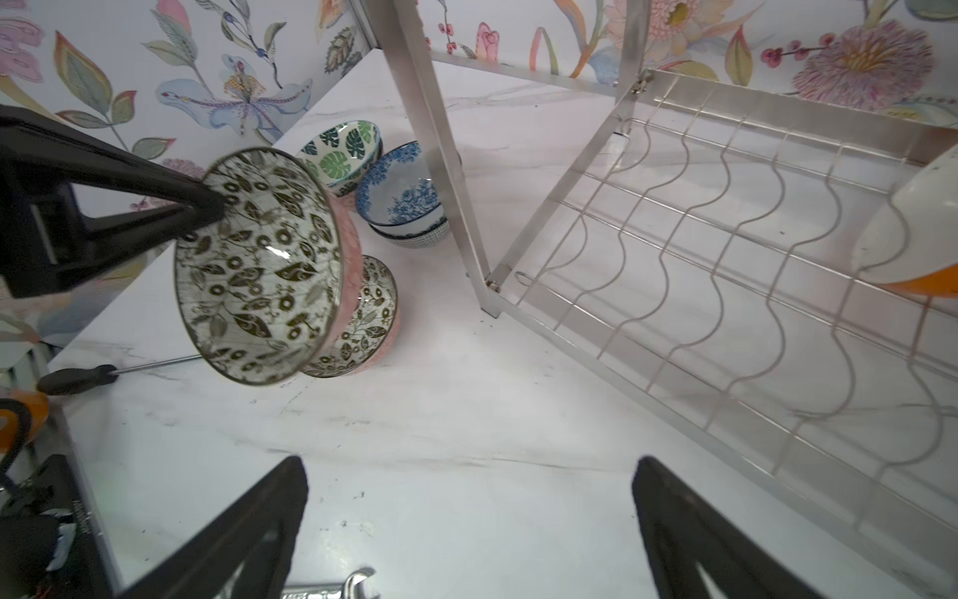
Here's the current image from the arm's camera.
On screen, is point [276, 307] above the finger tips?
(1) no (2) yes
(2)
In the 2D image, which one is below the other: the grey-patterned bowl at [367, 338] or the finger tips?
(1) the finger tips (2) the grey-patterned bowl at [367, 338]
(1)
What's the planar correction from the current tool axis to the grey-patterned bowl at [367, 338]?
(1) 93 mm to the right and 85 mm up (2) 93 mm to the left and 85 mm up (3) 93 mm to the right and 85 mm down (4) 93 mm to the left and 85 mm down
(4)
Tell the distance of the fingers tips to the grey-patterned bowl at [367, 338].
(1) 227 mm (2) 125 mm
(1)
